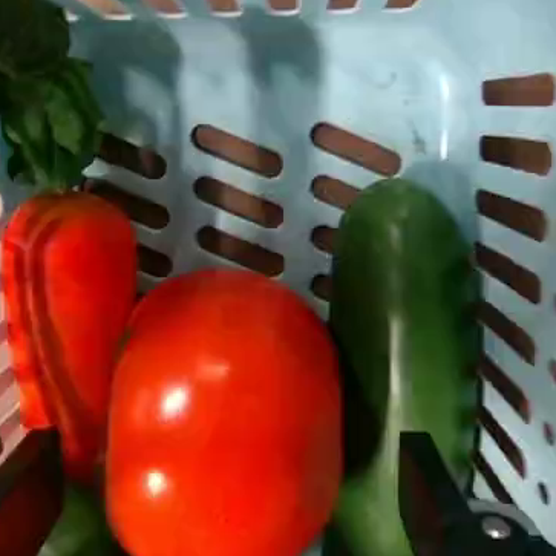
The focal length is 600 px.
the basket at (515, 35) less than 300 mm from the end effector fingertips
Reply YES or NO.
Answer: YES
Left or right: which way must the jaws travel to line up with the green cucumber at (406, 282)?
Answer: Right, I think.
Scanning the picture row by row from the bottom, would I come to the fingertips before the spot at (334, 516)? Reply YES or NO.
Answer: NO.
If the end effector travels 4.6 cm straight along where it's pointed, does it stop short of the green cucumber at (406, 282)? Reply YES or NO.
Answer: NO
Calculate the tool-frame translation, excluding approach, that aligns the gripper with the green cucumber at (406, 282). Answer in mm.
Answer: Move the gripper 50 mm right and 37 mm up.
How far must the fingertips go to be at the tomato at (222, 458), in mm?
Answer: My estimate: 11 mm.
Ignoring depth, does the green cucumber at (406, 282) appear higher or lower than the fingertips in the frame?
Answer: In the frame, the green cucumber at (406, 282) appears higher than the fingertips.
